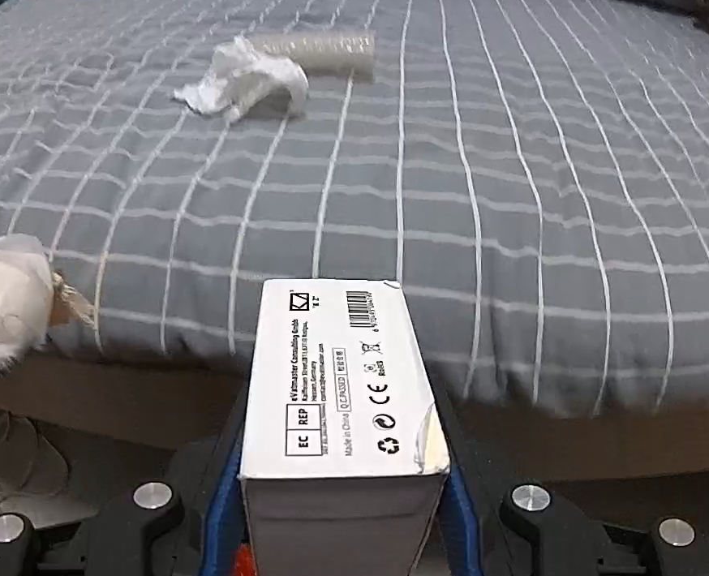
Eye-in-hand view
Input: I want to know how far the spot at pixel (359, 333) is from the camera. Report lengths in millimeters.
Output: Around 119 millimeters.
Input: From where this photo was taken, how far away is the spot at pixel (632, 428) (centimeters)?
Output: Around 37 centimeters.
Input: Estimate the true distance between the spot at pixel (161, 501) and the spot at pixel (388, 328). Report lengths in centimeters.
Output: Around 7 centimeters.
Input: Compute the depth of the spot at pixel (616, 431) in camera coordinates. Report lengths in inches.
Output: Around 15 inches.
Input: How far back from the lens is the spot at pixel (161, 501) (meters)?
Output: Around 0.07 meters.
